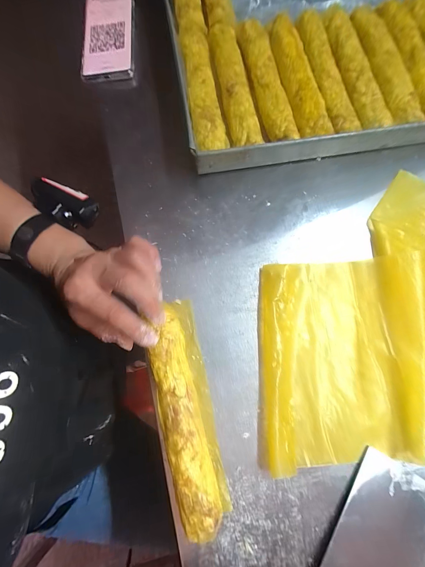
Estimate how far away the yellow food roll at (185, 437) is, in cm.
25.6
